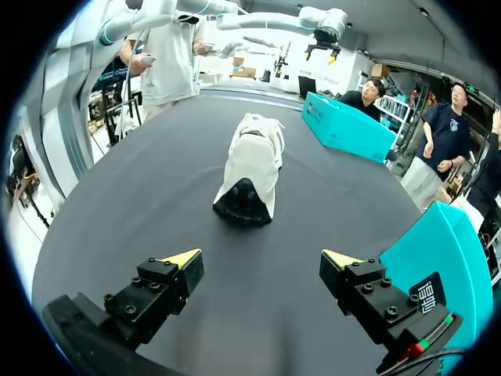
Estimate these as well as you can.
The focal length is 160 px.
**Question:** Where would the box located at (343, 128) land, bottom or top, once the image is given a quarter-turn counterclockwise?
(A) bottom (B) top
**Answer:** (B)

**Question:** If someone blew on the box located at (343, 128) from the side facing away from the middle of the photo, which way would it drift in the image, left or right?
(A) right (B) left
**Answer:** (B)

